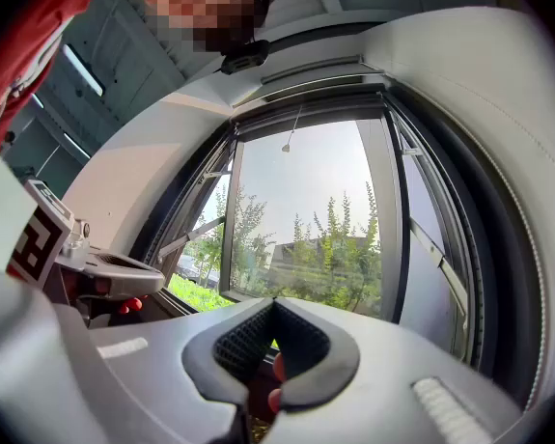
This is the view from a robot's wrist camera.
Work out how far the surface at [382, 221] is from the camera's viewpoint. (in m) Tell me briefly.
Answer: About 0.419m from the camera.
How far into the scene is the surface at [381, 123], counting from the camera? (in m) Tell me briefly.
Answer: The depth is 0.436m.
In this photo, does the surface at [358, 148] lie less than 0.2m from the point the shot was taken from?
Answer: no
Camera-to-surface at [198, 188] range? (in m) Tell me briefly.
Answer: The camera is 0.503m from the surface at [198, 188].
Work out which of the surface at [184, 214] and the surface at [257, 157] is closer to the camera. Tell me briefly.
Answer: The surface at [184, 214] is nearer the lens.
